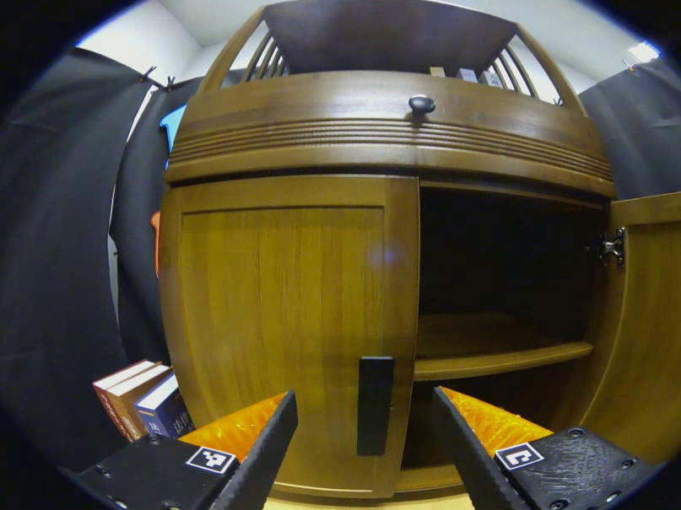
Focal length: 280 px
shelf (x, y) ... (499,360)
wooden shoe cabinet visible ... Yes
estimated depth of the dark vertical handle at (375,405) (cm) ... 19.4
